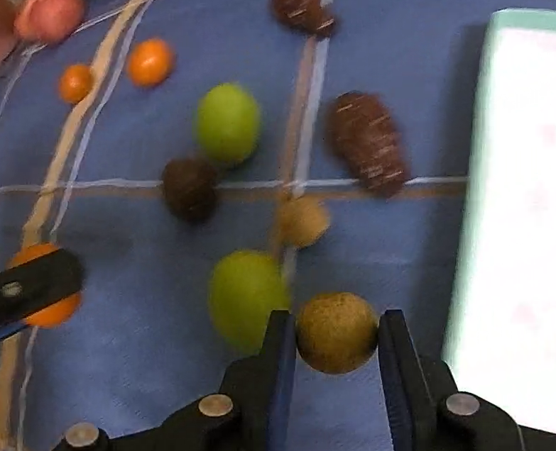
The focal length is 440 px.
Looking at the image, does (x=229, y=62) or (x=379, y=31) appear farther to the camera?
(x=229, y=62)

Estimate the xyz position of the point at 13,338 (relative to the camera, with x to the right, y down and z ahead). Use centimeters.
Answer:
(-21.1, 8.9, 29.0)

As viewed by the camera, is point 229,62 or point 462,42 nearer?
point 462,42

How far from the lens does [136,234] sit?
10.72 inches

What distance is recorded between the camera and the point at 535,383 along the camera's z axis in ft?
0.493

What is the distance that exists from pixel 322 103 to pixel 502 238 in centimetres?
13.2

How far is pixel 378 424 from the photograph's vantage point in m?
0.174

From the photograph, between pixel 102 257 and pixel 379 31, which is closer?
pixel 379 31

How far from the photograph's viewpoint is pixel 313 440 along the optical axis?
0.182 m

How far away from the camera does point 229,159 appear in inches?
9.65

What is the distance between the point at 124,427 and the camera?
223 mm

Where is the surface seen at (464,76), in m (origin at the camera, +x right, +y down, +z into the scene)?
(0.104, -0.085, 0.221)

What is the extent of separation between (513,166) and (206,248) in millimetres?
170

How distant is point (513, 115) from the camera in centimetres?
19.8

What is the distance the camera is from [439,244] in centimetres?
19.4

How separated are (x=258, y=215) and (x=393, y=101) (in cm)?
10.0

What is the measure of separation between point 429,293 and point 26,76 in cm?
53.2

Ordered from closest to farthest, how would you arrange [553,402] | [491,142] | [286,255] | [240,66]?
[553,402]
[491,142]
[286,255]
[240,66]

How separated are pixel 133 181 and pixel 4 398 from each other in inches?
7.93

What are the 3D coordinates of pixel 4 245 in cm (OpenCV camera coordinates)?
(-24.9, 1.9, 34.0)

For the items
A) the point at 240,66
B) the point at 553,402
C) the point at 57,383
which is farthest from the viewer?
the point at 240,66

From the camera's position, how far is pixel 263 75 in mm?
283

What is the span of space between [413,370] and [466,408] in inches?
0.63
